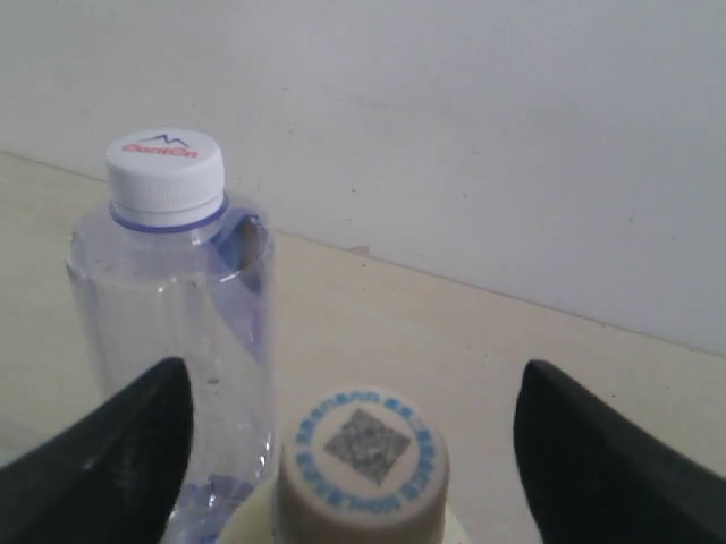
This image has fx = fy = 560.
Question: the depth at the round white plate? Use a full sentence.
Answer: I can't spot any round white plate.

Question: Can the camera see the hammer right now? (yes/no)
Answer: no

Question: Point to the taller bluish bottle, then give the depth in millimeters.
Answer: [183, 306], 173mm

